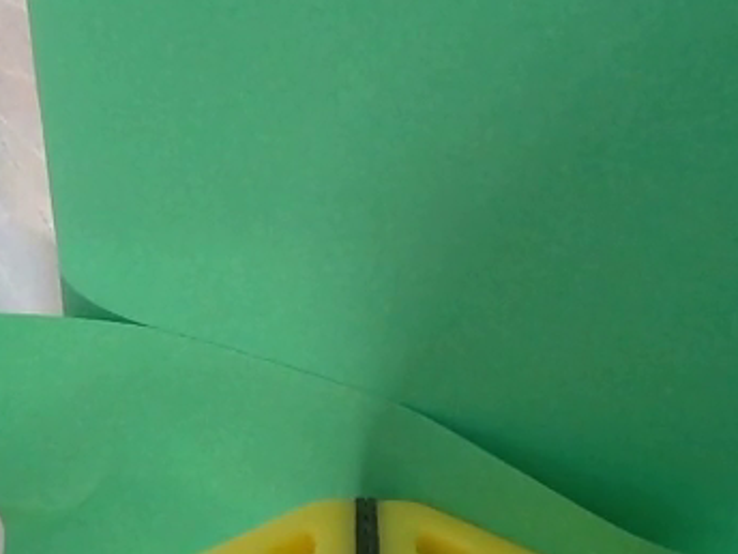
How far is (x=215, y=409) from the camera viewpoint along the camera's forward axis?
10.2 cm

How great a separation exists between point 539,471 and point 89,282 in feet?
0.217

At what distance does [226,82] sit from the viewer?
0.284 feet

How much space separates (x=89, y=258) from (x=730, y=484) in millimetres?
82

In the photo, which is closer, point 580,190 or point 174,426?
point 580,190

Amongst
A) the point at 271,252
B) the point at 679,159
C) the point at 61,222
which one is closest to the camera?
the point at 679,159

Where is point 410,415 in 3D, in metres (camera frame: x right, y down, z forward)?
(0.004, 0.014, 0.085)

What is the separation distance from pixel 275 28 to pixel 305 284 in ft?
0.087

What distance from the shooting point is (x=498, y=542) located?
0.265 feet

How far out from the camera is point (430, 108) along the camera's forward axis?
7.3 centimetres

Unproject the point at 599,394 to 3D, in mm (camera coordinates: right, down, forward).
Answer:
(20, 10, 73)

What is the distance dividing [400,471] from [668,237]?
0.039 m

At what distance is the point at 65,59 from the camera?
102 mm

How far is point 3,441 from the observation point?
0.418 feet

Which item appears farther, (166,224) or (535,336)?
(166,224)

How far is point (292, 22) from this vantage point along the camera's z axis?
0.259 ft

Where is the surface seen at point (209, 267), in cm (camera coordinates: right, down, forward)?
(-1.9, -0.1, 9.8)

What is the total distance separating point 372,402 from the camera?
8.8cm

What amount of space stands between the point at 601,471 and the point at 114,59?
69 mm

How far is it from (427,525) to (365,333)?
2.0 centimetres

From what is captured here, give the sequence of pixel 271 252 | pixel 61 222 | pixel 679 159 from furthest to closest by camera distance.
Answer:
pixel 61 222 > pixel 271 252 > pixel 679 159

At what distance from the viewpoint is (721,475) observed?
68 mm

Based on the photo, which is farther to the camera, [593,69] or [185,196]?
[185,196]
